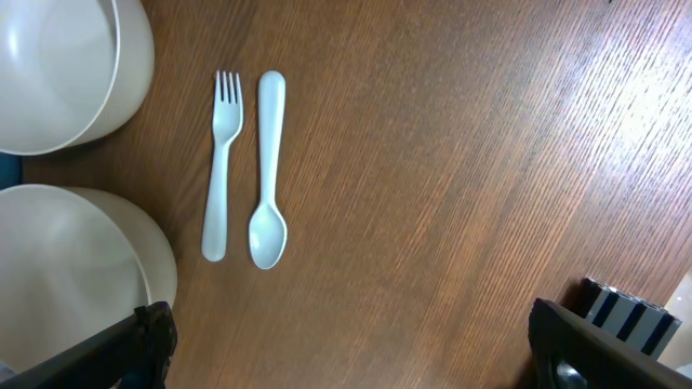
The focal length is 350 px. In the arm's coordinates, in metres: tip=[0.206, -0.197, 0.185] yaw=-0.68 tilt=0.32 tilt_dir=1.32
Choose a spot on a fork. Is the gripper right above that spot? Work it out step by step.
Fork: pixel (227, 122)
Going straight down, the gripper lands at: (376, 202)
Error right in the picture ~ -0.123 m
Error up in the picture ~ 0.065 m
Picture right, in the arm's axes = (cos(yaw), sin(yaw)) = (cos(-0.68), sin(-0.68)) = (0.778, -0.629)
Picture up, in the arm's axes = (-sin(yaw), cos(yaw)) = (0.629, 0.778)
Move = error right * picture right + error up * picture up = -0.123 * (0.778, -0.629) + 0.065 * (0.629, 0.778) = (-0.055, 0.128) m
Goal = tip + move = (0.206, -0.197) + (-0.055, 0.128) = (0.151, -0.069) m
Length of the move = sqrt((-0.055)**2 + 0.128**2) = 0.139 m
Lined up (within 0.02 m)? 0.139 >= 0.02, so no
